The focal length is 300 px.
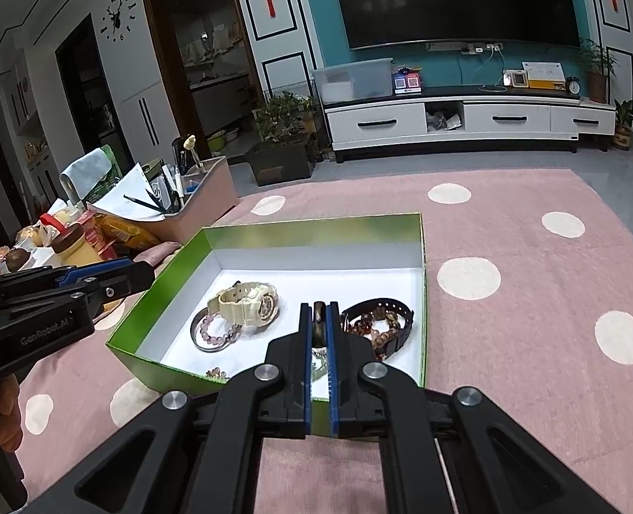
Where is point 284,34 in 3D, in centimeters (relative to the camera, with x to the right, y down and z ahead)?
(-22.8, -152.0, 168.0)

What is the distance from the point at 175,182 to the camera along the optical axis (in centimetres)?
51.3

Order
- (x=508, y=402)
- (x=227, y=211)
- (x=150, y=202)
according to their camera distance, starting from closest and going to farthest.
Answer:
(x=508, y=402)
(x=150, y=202)
(x=227, y=211)

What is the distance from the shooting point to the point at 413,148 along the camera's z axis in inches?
68.79

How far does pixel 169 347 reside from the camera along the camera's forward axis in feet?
1.032

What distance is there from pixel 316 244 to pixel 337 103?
1597 millimetres

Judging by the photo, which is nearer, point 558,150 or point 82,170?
point 82,170

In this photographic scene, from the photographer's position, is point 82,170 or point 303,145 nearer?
point 82,170

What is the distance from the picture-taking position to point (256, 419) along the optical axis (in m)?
0.068

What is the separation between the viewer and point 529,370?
19.8 centimetres

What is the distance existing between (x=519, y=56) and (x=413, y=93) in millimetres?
872

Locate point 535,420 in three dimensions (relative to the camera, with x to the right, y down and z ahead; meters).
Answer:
(0.166, 0.130, 0.163)

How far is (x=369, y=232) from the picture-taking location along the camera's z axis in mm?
322

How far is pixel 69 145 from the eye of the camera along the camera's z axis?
2531mm

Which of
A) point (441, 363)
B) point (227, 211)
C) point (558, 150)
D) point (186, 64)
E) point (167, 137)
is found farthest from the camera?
point (186, 64)

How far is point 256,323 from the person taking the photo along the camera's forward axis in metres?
0.303

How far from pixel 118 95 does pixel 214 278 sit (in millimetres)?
3058

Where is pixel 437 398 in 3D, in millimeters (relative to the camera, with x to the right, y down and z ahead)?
(34, 41, 75)

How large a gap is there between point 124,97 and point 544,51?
3.599 meters

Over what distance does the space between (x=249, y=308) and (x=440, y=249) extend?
235 mm

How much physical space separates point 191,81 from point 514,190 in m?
3.873

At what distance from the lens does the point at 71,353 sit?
12.99 inches

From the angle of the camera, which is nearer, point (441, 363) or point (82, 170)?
point (441, 363)
